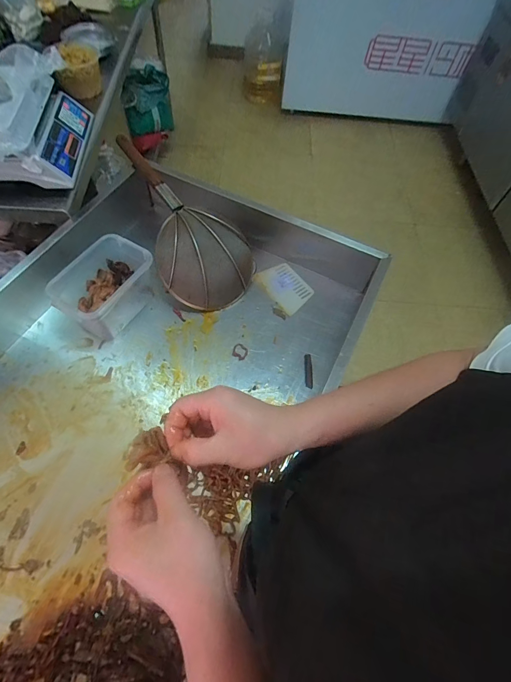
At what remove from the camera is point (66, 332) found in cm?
90.8

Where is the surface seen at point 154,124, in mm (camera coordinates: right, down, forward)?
(-533, -1135, 1861)

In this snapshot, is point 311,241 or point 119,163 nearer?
point 311,241

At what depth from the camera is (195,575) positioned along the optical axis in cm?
26.1

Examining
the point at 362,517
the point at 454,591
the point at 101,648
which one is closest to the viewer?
the point at 454,591

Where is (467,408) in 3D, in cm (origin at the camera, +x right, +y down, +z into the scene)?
(15.7, 5.0, 26.1)

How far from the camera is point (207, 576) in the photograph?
0.263m

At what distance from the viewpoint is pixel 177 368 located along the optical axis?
88.3 cm

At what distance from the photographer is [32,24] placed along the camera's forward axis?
1.126 m

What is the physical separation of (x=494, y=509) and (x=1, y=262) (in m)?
1.507

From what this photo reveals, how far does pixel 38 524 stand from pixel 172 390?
0.368 m

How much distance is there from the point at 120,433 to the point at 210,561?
1.962ft

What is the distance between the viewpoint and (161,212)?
1.147 metres

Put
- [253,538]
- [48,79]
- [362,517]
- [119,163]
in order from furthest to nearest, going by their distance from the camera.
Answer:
[119,163], [48,79], [253,538], [362,517]

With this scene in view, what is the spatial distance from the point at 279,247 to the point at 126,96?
1131mm

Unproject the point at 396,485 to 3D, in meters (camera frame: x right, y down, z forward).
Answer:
(0.103, 0.105, 0.257)

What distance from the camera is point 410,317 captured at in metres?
1.563

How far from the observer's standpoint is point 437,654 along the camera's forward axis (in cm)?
17.8

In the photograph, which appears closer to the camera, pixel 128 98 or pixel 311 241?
pixel 311 241

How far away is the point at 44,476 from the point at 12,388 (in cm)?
22.6

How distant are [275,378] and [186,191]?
58.4cm

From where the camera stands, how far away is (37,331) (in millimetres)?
892

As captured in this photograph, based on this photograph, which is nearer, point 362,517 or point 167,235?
point 362,517
